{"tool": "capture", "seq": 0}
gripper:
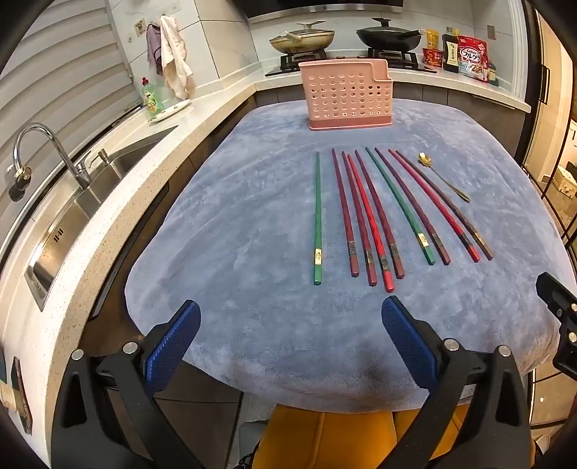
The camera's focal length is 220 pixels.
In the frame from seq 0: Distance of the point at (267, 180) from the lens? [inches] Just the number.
13.3
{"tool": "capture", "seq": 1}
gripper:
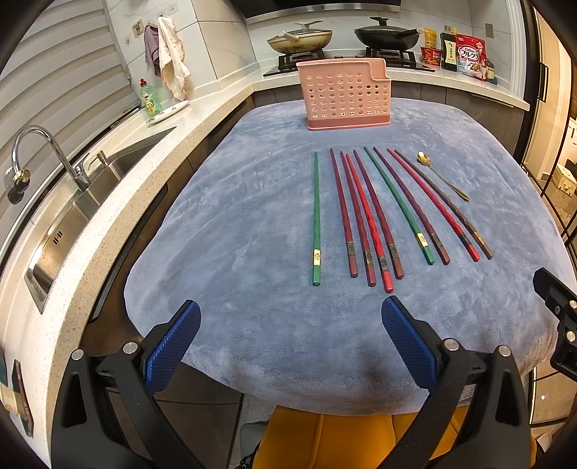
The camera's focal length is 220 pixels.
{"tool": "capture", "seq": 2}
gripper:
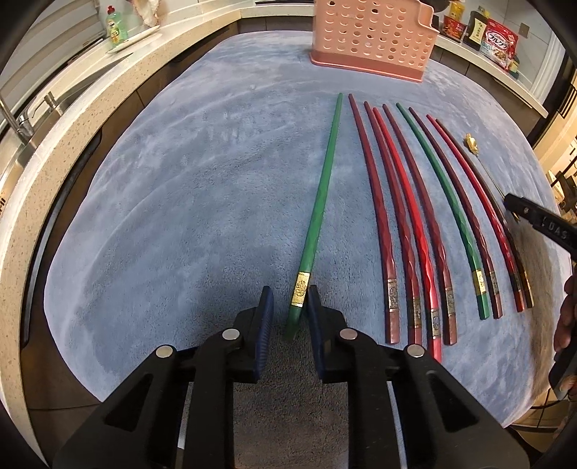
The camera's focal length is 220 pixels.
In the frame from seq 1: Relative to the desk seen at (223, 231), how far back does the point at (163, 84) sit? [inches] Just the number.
17.7
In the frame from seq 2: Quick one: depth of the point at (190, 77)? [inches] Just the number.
9.6
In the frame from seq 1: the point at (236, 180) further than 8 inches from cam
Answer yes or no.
yes
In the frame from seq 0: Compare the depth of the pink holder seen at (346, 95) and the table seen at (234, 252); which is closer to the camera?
table
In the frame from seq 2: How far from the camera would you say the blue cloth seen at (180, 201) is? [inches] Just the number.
5.9
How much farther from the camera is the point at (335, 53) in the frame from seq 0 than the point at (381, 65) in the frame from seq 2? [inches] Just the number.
29.0
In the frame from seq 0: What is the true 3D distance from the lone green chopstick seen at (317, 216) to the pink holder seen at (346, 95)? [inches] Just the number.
11.0
